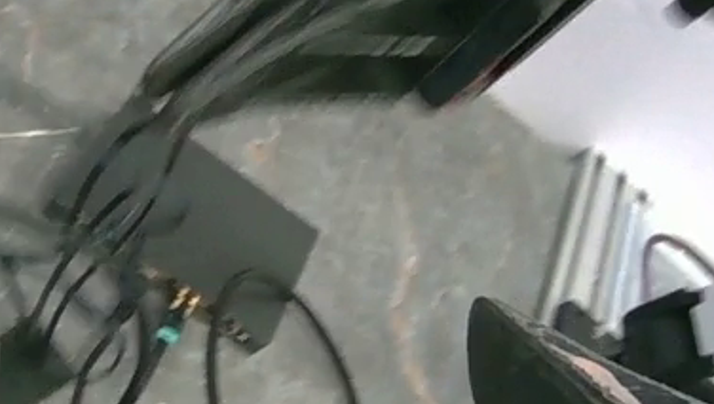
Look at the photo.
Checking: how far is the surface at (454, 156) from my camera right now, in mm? 744 millimetres
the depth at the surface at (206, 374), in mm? 495 millimetres
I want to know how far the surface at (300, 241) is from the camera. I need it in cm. 56.0 centimetres
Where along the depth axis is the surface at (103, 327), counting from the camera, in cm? 46.7 centimetres
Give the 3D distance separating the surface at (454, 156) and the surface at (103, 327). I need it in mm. 378 millimetres
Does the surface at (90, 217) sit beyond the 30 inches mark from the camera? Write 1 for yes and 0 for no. 0
